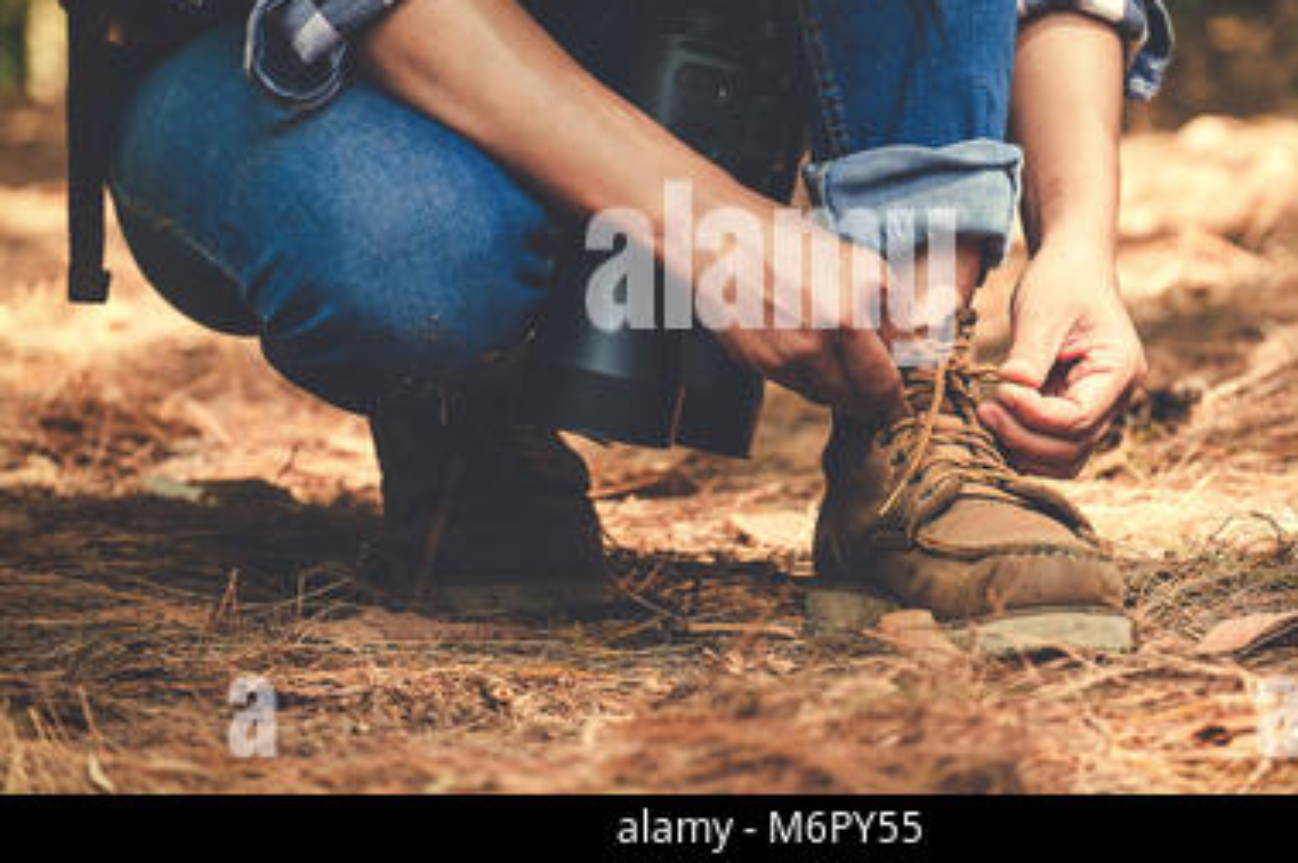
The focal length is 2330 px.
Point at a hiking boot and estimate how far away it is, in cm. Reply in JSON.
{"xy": [957, 529], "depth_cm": 139.8}
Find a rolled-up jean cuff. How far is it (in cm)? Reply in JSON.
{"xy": [922, 196], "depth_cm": 145.3}
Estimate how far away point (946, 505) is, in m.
1.418
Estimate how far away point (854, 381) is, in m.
1.406
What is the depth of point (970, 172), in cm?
145.8
